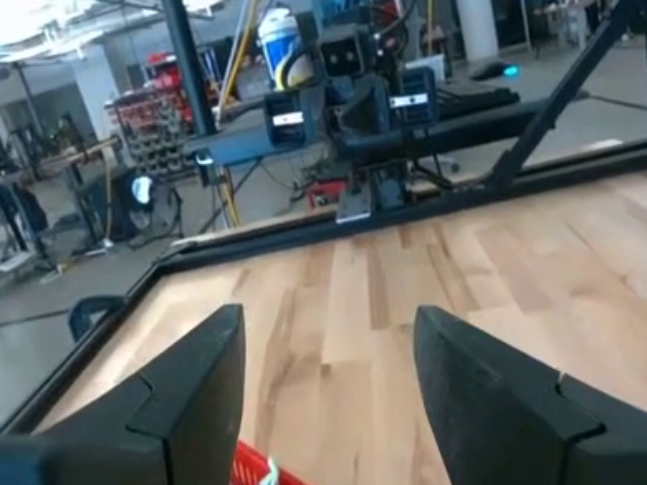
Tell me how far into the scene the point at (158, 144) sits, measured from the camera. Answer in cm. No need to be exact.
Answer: 379 cm
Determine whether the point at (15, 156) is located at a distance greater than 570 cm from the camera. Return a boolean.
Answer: false
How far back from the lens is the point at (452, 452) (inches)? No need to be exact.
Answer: 4 in
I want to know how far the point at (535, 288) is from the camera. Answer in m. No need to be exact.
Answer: 0.52 m
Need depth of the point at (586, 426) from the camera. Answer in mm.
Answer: 63 mm
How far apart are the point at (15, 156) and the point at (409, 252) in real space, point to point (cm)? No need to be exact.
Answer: 411 cm
